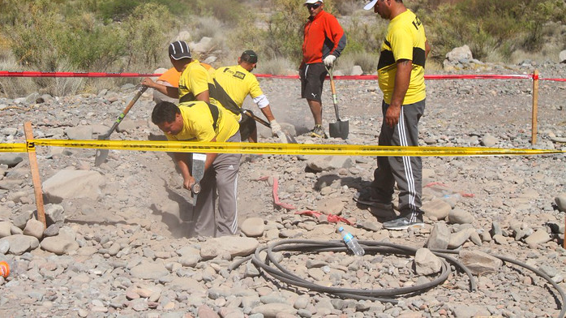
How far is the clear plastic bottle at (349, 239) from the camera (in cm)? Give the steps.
Edge pixels: (340, 226), (361, 256)
Real span ≈ 25.4 cm
Span in the image = sqrt((361 - 340)^2 + (256 - 226)^2) = 37 px
Focal length ≈ 640 px
Distance from the camera = focal length * real span / span in the image = 640 * 25.4 / 37 = 439.4 cm
